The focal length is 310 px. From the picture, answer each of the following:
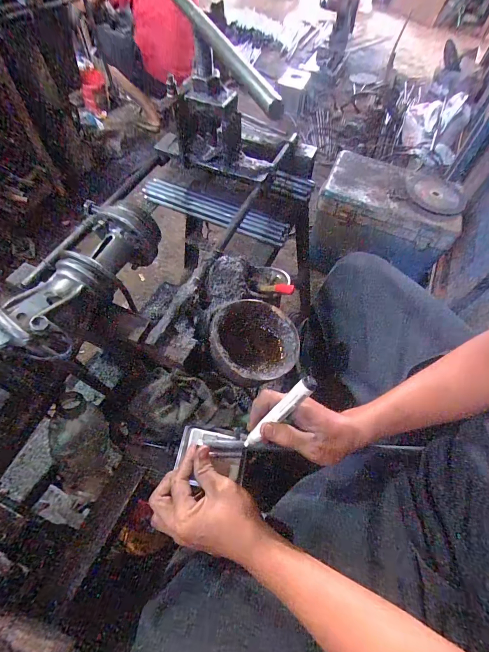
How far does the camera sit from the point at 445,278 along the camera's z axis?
115.8cm

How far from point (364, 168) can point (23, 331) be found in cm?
126.6

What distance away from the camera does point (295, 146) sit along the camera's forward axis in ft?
2.037

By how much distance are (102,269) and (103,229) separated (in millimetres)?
77

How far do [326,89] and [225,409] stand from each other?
2.548 m

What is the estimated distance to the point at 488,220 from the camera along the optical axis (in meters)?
1.079

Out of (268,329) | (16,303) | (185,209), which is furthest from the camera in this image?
(185,209)

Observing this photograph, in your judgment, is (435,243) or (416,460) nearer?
(416,460)

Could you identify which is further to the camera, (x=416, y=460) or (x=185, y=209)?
(x=185, y=209)

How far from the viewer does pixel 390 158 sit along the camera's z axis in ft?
5.789

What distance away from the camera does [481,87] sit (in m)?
1.788

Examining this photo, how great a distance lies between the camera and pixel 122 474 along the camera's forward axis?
1.338ft

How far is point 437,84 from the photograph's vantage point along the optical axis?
6.825 feet

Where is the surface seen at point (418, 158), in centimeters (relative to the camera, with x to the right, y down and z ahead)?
(92.1, -88.4, 164.3)

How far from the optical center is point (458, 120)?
5.778ft

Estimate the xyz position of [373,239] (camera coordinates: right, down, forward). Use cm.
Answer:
(47.1, -31.2, 112.4)

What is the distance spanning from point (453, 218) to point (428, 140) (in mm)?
1022

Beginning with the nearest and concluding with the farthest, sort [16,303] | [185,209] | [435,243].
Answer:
[16,303], [185,209], [435,243]

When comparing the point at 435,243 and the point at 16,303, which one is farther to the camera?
the point at 435,243

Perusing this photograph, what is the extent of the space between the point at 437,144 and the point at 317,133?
68.6 cm

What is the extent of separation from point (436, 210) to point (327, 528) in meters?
1.107

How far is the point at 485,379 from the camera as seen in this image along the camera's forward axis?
33.6 cm

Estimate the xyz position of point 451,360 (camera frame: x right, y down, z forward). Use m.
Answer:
(0.253, 0.044, 0.366)
